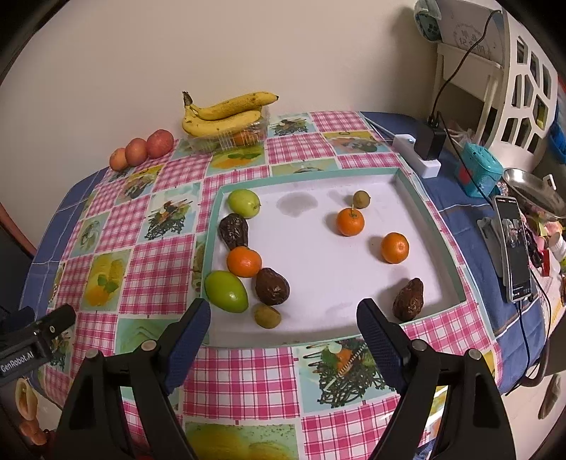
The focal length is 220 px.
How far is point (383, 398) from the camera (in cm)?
15.3
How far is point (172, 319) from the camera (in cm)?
23.2
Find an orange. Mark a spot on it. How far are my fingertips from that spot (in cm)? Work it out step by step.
Where the fingertips would meet: at (283, 303), depth ≈ 12.9 cm
Orange: at (242, 261), depth ≈ 23.1 cm
Forward = object depth - fingertip depth = 23.1 - 12.9 = 10.2 cm
Right of the fingertips ≈ -4.3 cm
Down from the fingertips ≈ -1.7 cm
Straight-line distance = √(forward² + right² + down²) = √(10.2² + (-4.3)² + (-1.7)²) = 11.2 cm
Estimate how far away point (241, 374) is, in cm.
19.0
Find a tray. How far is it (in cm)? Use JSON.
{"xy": [331, 270], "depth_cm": 24.6}
